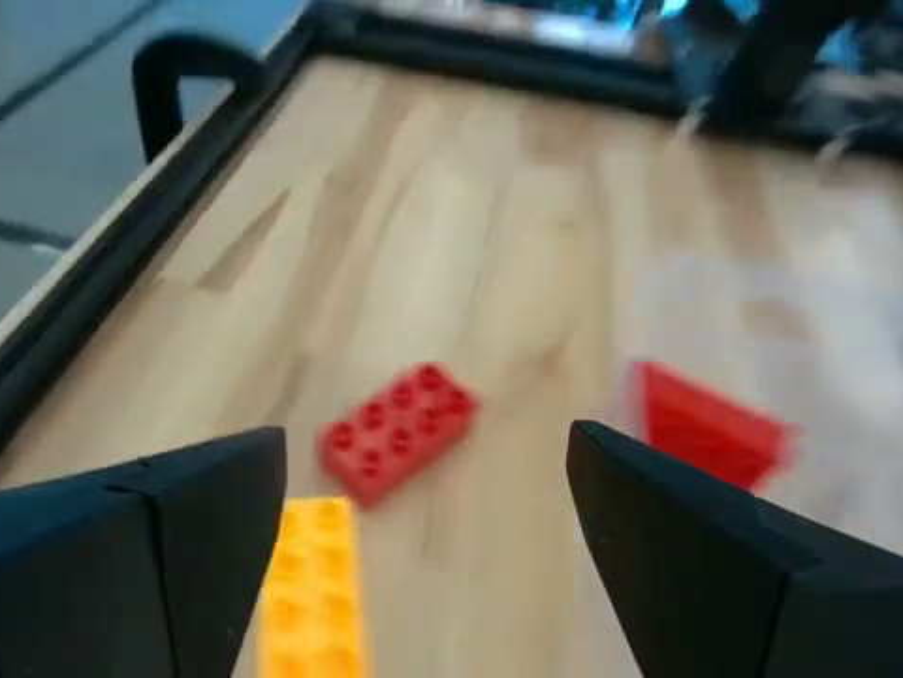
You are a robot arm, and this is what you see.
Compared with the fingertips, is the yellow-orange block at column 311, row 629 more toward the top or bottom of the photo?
bottom

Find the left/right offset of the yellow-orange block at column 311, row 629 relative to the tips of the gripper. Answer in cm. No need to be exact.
3 cm to the left

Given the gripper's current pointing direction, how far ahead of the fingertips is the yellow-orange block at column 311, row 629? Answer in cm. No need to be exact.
roughly 5 cm

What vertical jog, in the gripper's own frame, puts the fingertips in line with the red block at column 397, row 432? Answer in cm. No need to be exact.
6 cm down

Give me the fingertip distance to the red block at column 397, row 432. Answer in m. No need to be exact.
roughly 0.13 m

